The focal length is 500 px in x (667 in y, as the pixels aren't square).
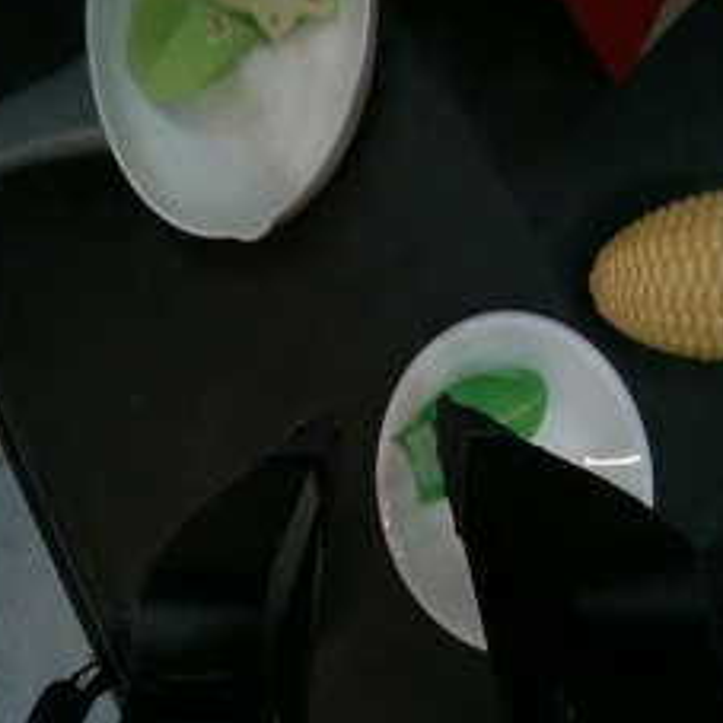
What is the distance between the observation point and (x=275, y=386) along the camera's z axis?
8.83 inches

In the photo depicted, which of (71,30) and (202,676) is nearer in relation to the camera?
(202,676)

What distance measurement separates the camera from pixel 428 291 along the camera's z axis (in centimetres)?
20.4

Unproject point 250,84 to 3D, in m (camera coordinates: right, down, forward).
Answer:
(-0.050, -0.093, 0.223)

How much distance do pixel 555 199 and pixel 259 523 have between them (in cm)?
15.4

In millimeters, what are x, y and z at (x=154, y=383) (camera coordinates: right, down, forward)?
(-101, 8, 243)

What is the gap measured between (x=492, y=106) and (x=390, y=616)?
6.46 inches

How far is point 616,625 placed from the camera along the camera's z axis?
0.070 meters

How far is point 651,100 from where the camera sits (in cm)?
18.2

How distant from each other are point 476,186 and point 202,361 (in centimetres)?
13.6

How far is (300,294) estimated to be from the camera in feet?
0.719

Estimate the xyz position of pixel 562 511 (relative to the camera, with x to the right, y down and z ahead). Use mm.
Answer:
(34, 19, 84)

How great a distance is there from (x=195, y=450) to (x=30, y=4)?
18.9cm

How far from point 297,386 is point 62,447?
0.456 feet

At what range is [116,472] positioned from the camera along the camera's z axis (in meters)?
0.252

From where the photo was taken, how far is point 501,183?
0.195 meters

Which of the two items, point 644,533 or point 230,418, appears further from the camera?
point 230,418

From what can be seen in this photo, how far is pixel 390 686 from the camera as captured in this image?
218 millimetres

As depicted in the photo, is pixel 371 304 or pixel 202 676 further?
pixel 371 304

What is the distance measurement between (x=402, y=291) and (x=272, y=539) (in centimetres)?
13.6

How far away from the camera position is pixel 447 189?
200mm
